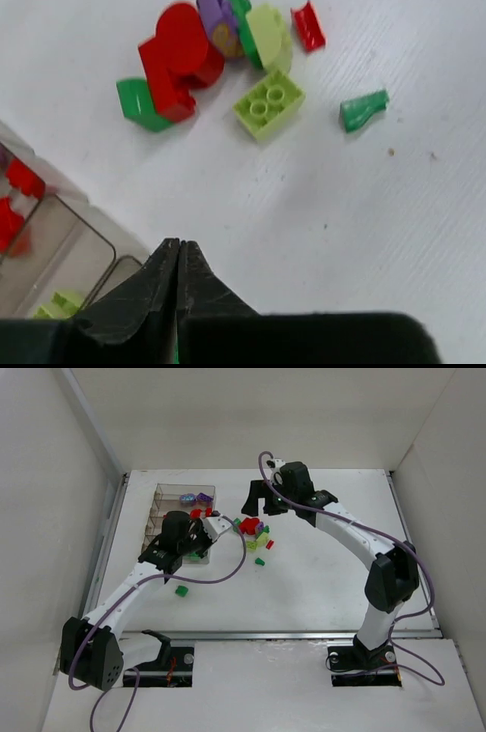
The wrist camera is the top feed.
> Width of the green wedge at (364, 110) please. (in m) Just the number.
0.018
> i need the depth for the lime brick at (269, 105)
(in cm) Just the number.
30.2
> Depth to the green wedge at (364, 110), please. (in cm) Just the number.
29.0
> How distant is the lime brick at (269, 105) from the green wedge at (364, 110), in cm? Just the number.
6.7
